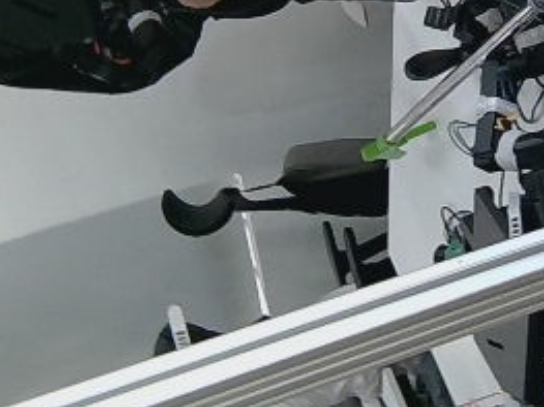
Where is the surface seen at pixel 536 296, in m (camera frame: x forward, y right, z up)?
(0.638, 0.178, -0.064)

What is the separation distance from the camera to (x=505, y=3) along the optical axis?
89.7 cm

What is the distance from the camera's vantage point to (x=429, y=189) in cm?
154.7

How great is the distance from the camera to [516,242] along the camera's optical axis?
628 millimetres

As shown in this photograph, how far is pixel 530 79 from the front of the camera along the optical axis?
99.9 centimetres

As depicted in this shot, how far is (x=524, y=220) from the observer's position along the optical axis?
872 millimetres

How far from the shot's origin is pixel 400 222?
1833 mm

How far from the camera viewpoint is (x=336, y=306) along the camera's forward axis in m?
0.614

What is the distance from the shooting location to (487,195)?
0.911 metres

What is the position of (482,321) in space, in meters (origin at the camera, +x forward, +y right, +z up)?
(0.641, 0.142, -0.080)

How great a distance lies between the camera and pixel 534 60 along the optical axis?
91.8 centimetres
